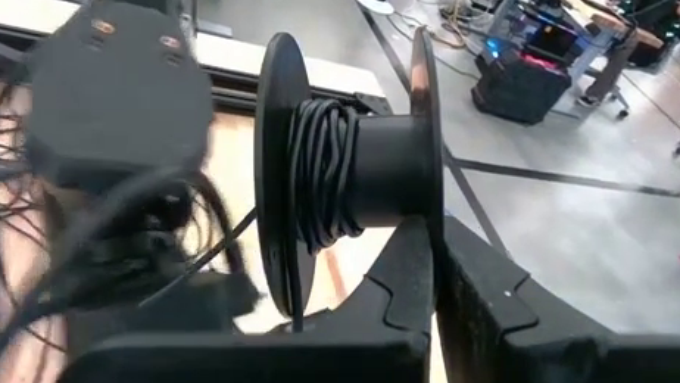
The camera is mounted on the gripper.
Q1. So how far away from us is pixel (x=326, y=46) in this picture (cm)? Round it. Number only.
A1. 265

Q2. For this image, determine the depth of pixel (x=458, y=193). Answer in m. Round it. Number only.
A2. 2.17

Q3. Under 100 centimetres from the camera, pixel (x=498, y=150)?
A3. no

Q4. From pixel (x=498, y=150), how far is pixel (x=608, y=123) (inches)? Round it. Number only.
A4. 65

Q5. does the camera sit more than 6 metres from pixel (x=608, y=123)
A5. no

